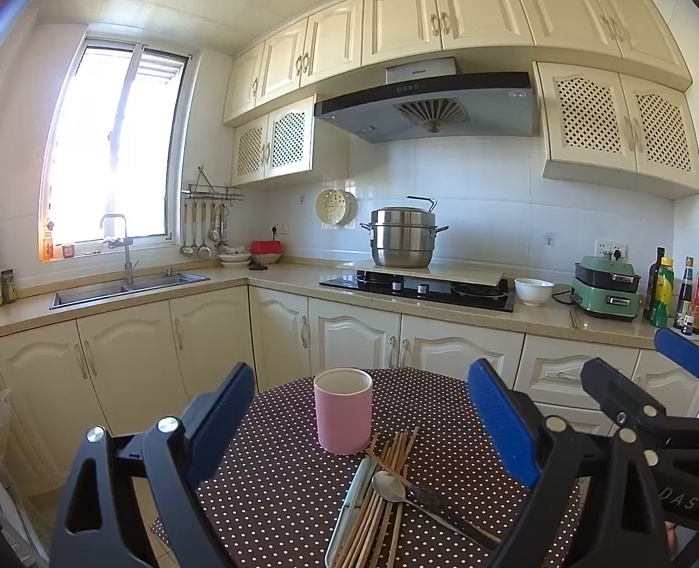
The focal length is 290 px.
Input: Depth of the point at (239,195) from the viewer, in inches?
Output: about 72.6 inches
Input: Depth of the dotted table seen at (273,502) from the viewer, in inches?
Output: about 10.5 inches
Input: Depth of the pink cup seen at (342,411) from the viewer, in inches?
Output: about 13.8 inches
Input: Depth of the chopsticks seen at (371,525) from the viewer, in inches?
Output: about 9.1 inches
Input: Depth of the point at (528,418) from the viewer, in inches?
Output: about 2.9 inches
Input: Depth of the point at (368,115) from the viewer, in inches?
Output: about 43.5 inches
